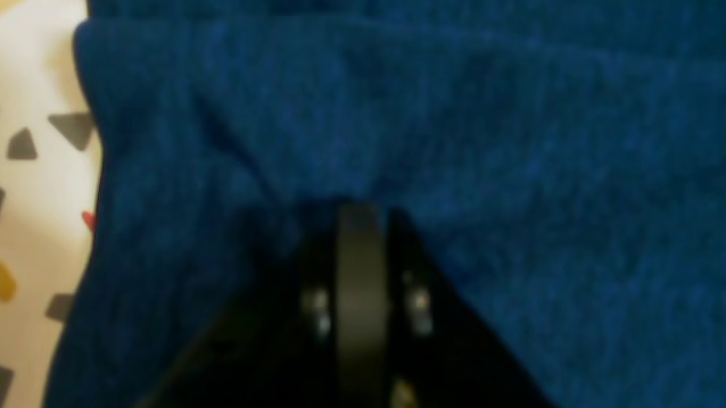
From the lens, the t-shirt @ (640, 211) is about 11.6 cm away.
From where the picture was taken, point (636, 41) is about 12.2 cm away.
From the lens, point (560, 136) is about 11.7 cm away.
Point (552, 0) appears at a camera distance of 12.2 cm.
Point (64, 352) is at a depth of 12.2 cm.
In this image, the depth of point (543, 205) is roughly 11.3 cm.
